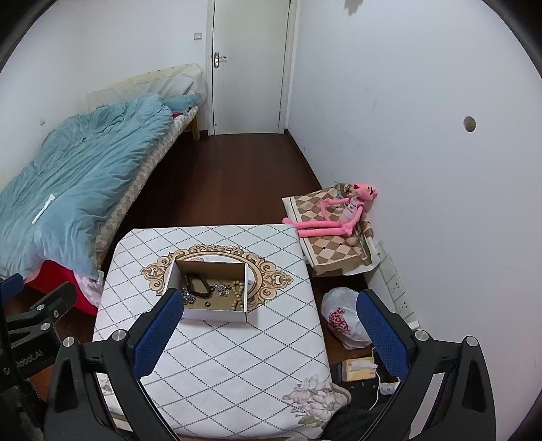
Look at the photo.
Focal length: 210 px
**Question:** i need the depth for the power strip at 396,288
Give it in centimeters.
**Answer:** Approximately 70 cm.

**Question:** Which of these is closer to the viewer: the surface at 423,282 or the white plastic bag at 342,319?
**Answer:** The surface at 423,282.

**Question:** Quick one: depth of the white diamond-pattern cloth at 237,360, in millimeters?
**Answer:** Approximately 375 mm.

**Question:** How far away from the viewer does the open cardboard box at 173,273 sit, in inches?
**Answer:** Approximately 17 in.

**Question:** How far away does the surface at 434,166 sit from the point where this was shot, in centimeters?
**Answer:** Approximately 48 cm.

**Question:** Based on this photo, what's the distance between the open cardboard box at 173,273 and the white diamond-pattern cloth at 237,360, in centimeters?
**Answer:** Approximately 24 cm.

